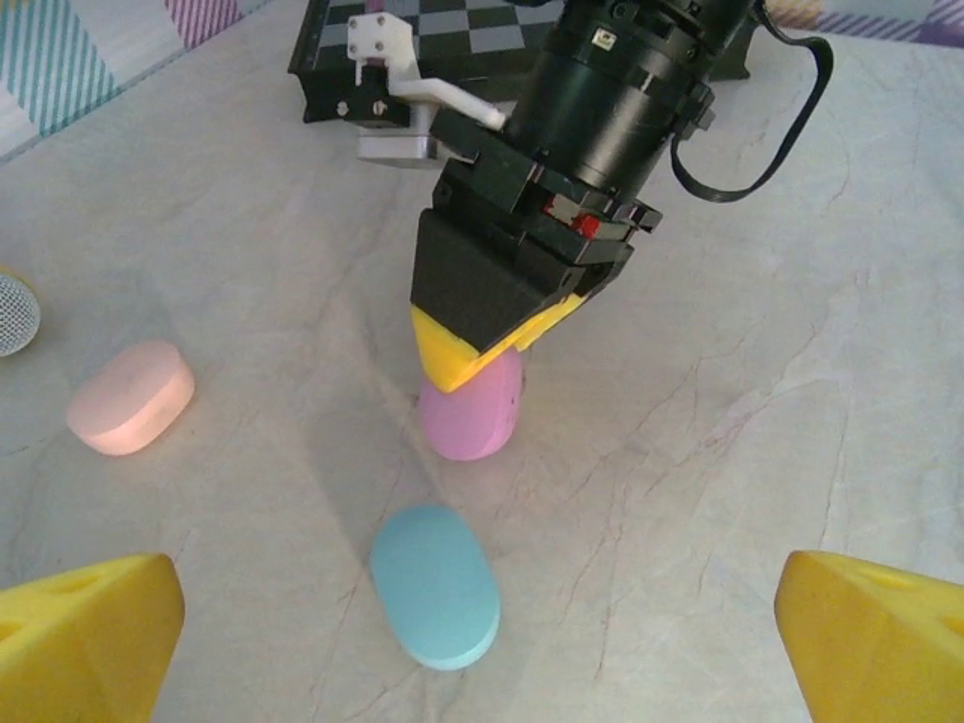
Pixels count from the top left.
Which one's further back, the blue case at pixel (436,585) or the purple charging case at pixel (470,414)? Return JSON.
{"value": "purple charging case"}
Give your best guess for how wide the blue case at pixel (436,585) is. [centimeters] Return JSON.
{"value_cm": 4.0}
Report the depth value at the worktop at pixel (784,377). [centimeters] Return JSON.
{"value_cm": 28.6}
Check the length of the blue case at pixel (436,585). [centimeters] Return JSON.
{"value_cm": 6.1}
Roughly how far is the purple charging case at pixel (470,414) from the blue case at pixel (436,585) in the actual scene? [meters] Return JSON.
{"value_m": 0.070}
